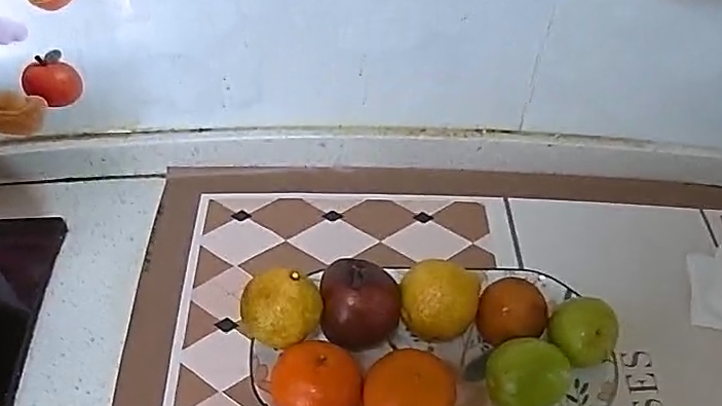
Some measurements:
<question>From the camera's view, can you rule out the yellow lemon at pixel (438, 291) being to the right of the red fruit at pixel (49, 77)?
(1) yes
(2) no</question>
<answer>(2) no</answer>
<question>Suppose someone rolled the red fruit at pixel (49, 77) directly at the yellow lemon. Would it head toward the right or left of the photo?
(1) right
(2) left</question>
<answer>(1) right</answer>
<question>Turn the image a quarter turn anticlockwise: which of the yellow lemon or the red fruit at pixel (49, 77) is then nearer the right-hand edge?
(1) the red fruit
(2) the yellow lemon</question>
<answer>(2) the yellow lemon</answer>
